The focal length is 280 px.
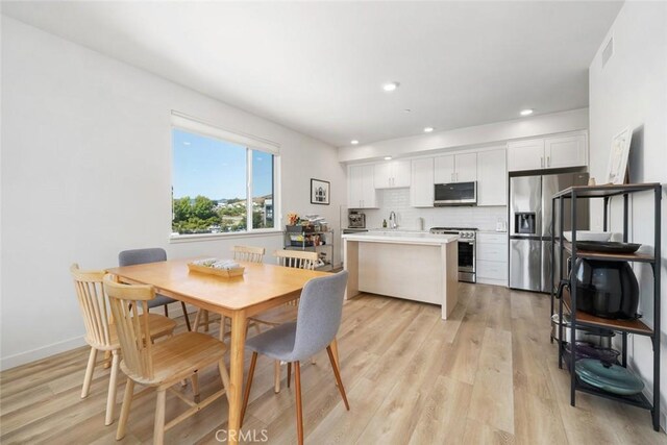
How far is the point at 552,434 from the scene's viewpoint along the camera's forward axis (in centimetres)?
145

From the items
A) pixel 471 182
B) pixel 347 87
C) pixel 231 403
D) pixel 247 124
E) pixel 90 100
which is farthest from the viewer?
pixel 471 182

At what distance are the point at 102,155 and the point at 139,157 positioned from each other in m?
0.30

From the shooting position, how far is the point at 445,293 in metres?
3.01

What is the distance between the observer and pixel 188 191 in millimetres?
3352

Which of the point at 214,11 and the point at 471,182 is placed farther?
the point at 471,182

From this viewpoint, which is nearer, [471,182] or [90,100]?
[90,100]

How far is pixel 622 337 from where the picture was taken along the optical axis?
1874mm

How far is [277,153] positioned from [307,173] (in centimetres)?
79

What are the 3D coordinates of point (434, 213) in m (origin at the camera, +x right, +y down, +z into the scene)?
(1.98, -0.18, 5.43)

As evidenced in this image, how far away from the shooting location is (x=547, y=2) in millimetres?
1935

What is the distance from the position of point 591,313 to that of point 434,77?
2.52 metres

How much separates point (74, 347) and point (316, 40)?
11.1ft

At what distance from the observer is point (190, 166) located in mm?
3396

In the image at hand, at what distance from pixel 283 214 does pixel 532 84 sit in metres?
3.67

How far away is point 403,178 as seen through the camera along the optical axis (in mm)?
5527

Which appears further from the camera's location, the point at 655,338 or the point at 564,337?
the point at 564,337

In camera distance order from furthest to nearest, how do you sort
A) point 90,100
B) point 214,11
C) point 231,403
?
point 90,100 → point 214,11 → point 231,403

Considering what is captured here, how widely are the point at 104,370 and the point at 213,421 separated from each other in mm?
1145

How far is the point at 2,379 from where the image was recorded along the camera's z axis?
1950 mm

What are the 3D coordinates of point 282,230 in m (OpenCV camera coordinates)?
(-0.83, 0.14, 4.53)

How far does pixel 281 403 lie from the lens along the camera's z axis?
5.62ft

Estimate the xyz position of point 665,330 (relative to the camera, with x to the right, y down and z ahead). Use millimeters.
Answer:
(1802, 588, 1496)
